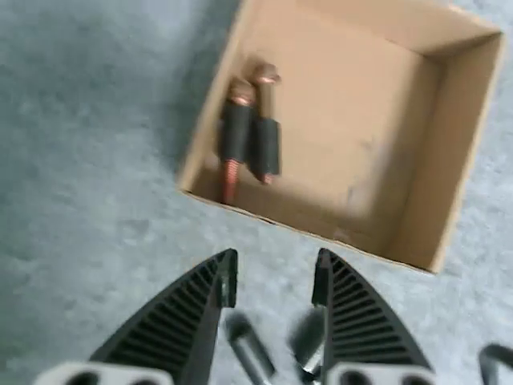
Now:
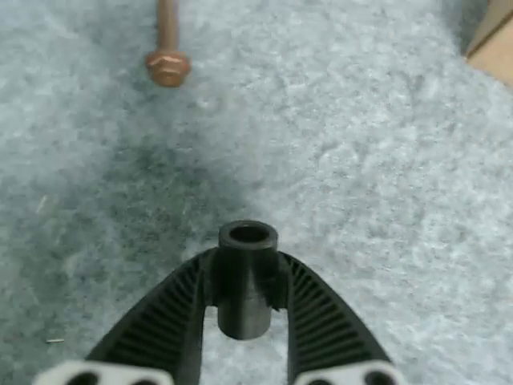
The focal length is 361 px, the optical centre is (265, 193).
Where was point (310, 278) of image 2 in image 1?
on the gripper
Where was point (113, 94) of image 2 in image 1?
out of view
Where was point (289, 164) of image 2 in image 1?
[41, 329]
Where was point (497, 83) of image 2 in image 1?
[214, 207]
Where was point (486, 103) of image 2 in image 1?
[205, 229]
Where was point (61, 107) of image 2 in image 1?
out of view
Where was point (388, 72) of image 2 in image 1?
[115, 224]
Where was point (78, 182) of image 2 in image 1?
out of view
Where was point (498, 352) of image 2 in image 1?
out of view
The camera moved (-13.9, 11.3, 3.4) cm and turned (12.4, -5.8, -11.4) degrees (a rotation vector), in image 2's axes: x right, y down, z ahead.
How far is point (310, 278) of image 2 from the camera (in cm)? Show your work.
In image 1: it moves with the camera, so can't triangulate
Depth ≈ 10.9 cm
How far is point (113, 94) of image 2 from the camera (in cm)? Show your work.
In image 1: out of view, so can't triangulate
Depth ≈ 17.2 cm
